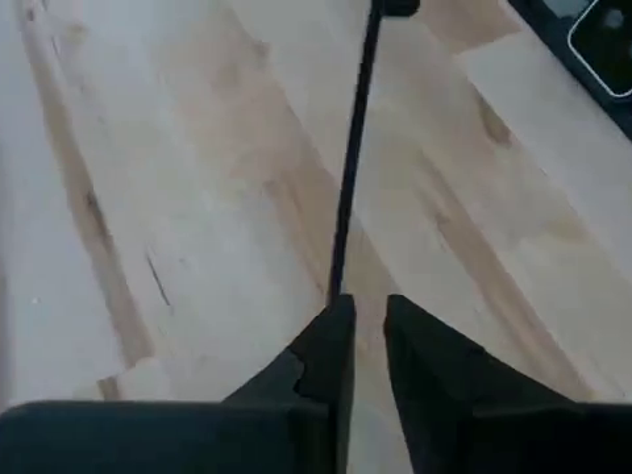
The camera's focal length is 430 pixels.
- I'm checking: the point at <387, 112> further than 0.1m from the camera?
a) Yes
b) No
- a) Yes
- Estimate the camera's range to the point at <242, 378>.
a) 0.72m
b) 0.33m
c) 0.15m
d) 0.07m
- c) 0.15m
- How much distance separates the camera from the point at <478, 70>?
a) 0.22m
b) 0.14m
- a) 0.22m
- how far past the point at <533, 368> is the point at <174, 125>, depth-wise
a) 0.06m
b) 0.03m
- b) 0.03m
